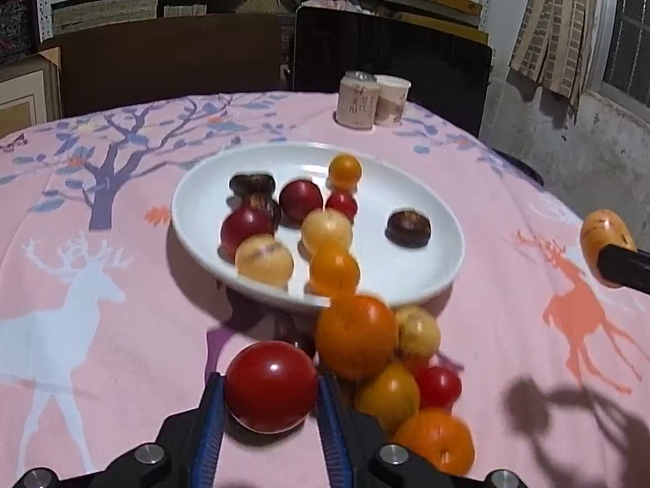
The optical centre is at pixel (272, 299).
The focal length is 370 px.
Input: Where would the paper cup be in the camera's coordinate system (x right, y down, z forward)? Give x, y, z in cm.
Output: 20.8, -34.1, 53.2
